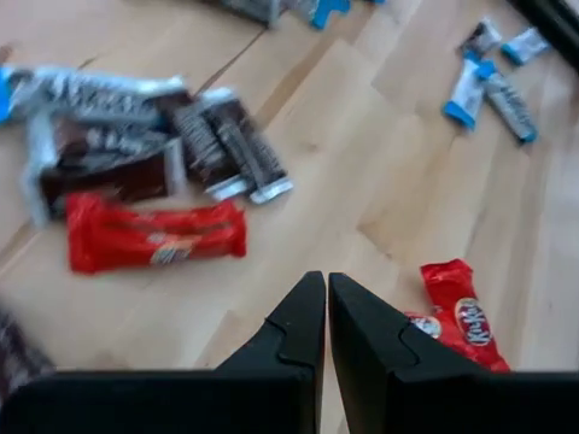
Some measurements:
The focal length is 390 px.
Which is the more faraway one, the red bar at (155, 233) or the crumpled red wrapper at (460, 305)? Format: JSON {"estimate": "crumpled red wrapper"}
Which is the more faraway one, point (122, 112) or point (541, 283)? Format: JSON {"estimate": "point (541, 283)"}
Which is the more faraway one, point (495, 28) or point (244, 129)? Format: JSON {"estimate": "point (495, 28)"}
Which is the more faraway one, point (489, 170) or point (461, 268)? Format: JSON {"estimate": "point (489, 170)"}
What's the distance from my viewpoint to point (550, 27)? I need it in centimetres. Format: JSON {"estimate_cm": 48.8}
Please determine how far apart point (550, 27) and point (244, 129) are. I need it in centimetres. Format: JSON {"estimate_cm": 47.4}
